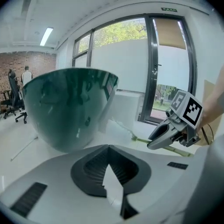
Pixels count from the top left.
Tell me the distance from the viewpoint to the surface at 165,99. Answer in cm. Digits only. 145.5
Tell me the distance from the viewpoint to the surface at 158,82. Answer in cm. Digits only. 130.4
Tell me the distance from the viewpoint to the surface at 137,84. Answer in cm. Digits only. 146.8
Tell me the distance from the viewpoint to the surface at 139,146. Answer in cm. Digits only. 91.9
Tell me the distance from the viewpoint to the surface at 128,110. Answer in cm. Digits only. 86.1
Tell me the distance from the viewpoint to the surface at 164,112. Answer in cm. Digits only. 154.6
